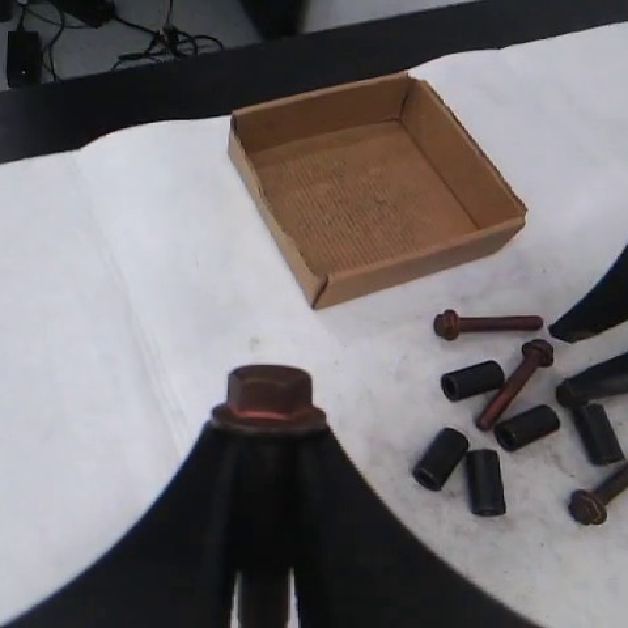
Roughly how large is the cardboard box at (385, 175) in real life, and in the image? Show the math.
Real size ~ 16.5 cm
Edge pixels: (262, 215), (476, 146)
Size in the image = sqrt((476 - 262)**2 + (215 - 146)**2) = 225 px
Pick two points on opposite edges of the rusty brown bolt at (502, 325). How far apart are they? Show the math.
Real size ~ 7.5 cm
Edge pixels: (433, 325), (542, 325)
Size in the image = 542 - 433 = 109 px
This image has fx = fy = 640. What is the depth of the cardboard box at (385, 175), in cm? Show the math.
Distance = focal length * real size / size in the image = 640 * 16.5 / 225 = 46.9 cm
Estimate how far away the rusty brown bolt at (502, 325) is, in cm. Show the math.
Distance = focal length * real size / size in the image = 640 * 7.5 / 109 = 44.0 cm
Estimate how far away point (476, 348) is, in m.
0.418
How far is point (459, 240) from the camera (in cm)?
41.5
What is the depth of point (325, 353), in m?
0.402
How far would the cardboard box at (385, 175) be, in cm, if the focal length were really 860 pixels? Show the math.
Distance = focal length * real size / size in the image = 860 * 16.5 / 225 = 63.1 cm
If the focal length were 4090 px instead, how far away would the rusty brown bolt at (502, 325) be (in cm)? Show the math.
Distance = focal length * real size / size in the image = 4090 * 7.5 / 109 = 281.4 cm
